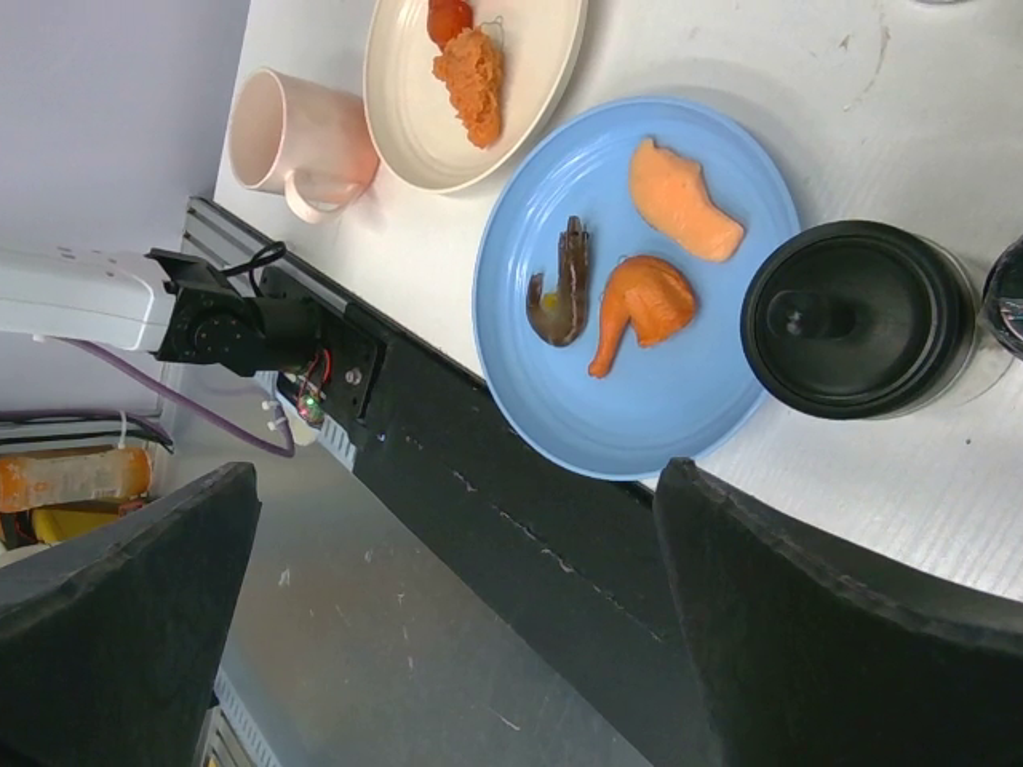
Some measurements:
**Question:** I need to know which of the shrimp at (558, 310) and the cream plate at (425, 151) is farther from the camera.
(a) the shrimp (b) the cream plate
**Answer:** (b) the cream plate

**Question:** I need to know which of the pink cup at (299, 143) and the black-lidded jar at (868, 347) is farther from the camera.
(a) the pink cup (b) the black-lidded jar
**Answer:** (a) the pink cup

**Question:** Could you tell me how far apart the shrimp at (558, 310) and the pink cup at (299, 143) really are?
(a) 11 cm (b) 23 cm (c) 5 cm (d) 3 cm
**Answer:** (b) 23 cm

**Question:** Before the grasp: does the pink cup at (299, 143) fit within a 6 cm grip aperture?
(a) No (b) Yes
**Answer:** (a) No

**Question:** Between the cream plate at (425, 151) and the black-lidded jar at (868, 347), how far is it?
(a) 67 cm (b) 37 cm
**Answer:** (b) 37 cm

